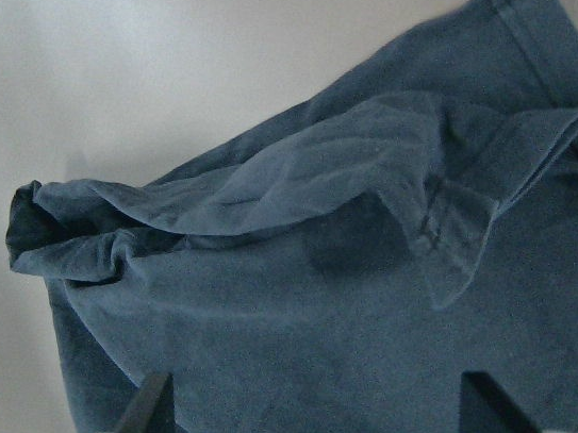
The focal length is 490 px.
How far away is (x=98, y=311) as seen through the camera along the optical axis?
0.31 metres

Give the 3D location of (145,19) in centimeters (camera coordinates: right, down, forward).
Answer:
(-10.1, -13.8, 33.9)

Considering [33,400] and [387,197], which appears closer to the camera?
[387,197]

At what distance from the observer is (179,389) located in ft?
0.99

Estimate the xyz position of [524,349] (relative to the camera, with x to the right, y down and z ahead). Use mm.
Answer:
(112, 63, 238)

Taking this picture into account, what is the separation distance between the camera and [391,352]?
10.23 inches

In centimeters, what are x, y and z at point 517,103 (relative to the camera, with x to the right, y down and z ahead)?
(11.1, -5.5, 24.0)

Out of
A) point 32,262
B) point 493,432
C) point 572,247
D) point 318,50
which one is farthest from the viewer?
point 32,262

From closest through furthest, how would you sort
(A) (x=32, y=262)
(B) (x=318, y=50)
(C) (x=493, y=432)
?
(C) (x=493, y=432) < (B) (x=318, y=50) < (A) (x=32, y=262)

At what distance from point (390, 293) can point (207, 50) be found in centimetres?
19.0

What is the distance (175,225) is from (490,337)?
0.587 feet

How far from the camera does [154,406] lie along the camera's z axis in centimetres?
12.8

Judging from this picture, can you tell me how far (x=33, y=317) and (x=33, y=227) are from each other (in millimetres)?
72

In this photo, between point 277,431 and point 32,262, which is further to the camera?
point 32,262

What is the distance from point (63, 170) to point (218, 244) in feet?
0.49

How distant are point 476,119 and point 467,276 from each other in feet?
0.25

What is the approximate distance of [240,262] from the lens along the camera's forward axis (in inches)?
11.03

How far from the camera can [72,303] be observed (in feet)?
1.04

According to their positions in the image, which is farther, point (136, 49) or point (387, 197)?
point (136, 49)

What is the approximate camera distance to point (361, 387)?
0.883ft

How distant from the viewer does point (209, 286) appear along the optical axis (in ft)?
0.93

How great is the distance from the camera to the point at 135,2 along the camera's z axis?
344 mm
